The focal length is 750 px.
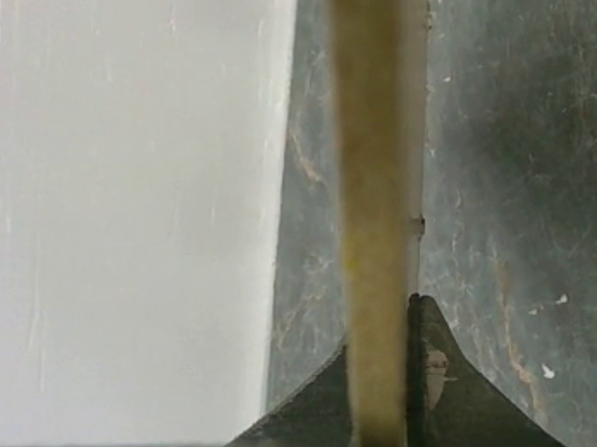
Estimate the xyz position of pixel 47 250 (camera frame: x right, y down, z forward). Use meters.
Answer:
(-0.197, 0.021, 0.629)

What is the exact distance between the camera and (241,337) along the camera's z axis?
735 mm

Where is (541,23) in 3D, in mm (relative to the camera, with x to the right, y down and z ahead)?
(152, -126, 449)

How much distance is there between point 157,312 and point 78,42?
0.780 ft

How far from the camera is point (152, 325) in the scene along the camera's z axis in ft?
2.250

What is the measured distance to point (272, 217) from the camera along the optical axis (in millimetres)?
714

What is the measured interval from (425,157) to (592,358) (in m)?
0.191

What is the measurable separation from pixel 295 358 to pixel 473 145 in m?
0.283

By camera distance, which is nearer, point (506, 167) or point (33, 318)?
point (506, 167)

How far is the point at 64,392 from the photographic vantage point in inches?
25.78

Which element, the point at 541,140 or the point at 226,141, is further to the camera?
the point at 226,141

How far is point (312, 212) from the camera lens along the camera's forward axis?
0.660 m

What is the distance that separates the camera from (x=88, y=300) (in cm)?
65.3

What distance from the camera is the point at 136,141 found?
653 millimetres

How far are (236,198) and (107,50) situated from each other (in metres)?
0.171

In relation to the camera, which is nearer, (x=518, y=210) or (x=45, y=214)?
(x=518, y=210)

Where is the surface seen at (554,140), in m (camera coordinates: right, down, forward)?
(0.158, -0.052, 0.442)

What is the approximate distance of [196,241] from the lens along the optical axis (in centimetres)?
69.5

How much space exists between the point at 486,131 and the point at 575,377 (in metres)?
0.171

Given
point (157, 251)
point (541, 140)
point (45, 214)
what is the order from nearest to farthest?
point (541, 140), point (45, 214), point (157, 251)

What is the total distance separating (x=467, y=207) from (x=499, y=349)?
100 millimetres

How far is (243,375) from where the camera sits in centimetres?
74.2

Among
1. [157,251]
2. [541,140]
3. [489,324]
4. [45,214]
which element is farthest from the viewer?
[157,251]
